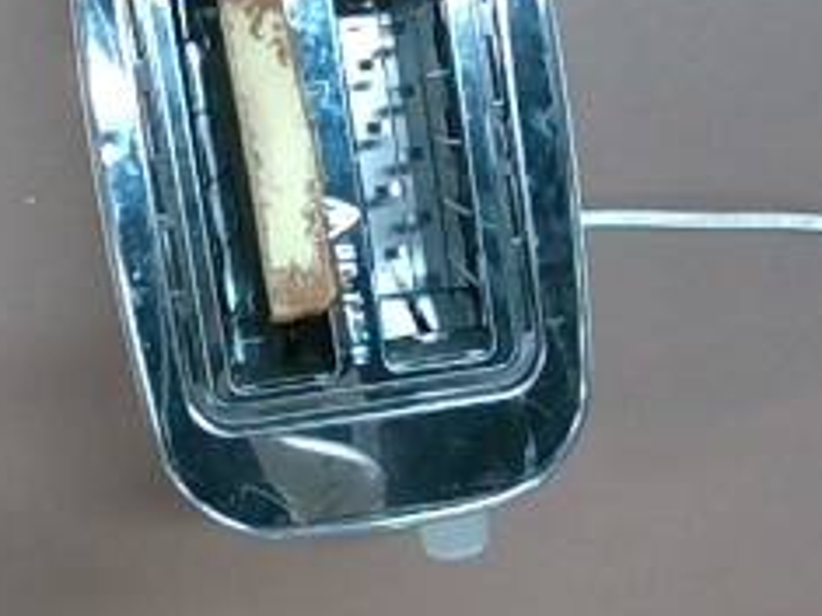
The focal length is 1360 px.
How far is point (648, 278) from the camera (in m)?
0.620
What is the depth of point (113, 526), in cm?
64.6
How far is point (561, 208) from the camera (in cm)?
44.3
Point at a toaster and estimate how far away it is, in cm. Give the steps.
Pixel: (316, 50)
Opposite edges: (103, 207), (567, 134)
Apparent span = sqrt((567 - 103)**2 + (207 - 134)**2) = 470 px
True span ~ 15.2 cm
Distance from the camera = focal length * true span / apparent span = 1360 * 15.2 / 470 = 44.0 cm
